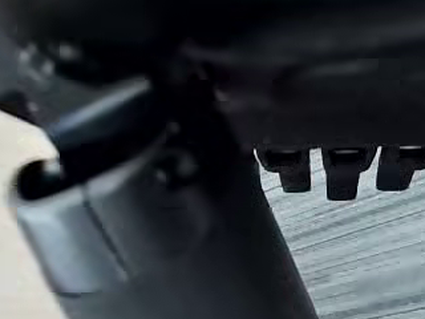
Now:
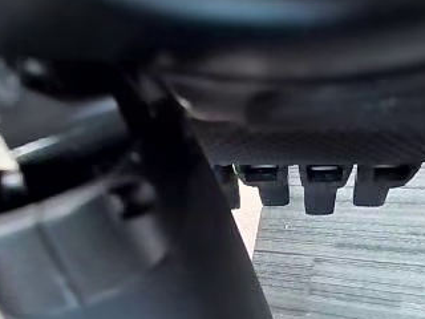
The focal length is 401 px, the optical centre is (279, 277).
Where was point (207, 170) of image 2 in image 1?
on the gripper
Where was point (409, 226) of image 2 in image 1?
[313, 206]
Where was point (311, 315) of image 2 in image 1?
hidden
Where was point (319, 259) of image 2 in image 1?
hidden
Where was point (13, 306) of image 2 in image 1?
on the gripper
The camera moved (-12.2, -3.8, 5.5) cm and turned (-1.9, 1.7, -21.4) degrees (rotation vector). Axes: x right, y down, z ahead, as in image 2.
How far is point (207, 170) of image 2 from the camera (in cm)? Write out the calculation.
Match in image 1: it moves with the camera, so can't triangulate
Estimated depth ≈ 5.9 cm
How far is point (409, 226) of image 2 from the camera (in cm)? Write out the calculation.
Match in image 1: (313, 206)
Lens distortion: small
Corrected for the turn = (313, 206) rotated by (1.9, -1.7, 21.4) degrees = (328, 208)
Disparity in x = 328 - 409 = -81 px
Pixels from centre = 328 - 279 = 49 px
Depth = (focal length × move right - pixels from centre × move ahead) / disparity = (401 × (-12.2) - 49 × 5.5) / (-81) = (-4892.2 - 269.5) / (-81) = -5161.7 / (-81) = 63.7 cm
